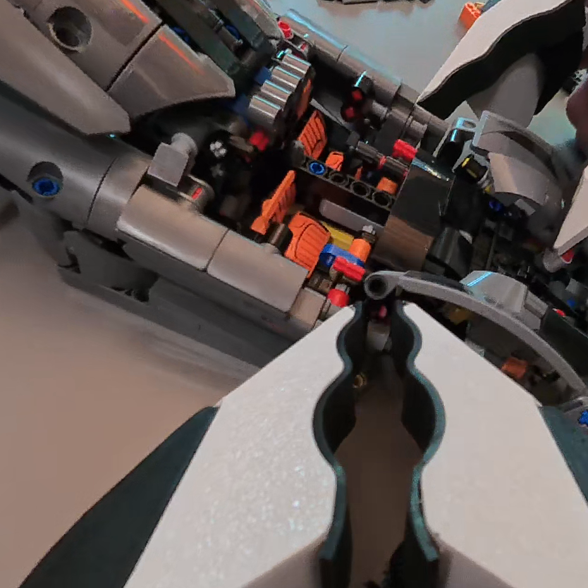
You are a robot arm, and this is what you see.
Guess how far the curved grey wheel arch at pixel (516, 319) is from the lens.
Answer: Roughly 139 mm from the viewpoint.
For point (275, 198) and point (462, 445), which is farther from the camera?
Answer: My answer is point (275, 198).
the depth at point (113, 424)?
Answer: 156 mm from the camera.
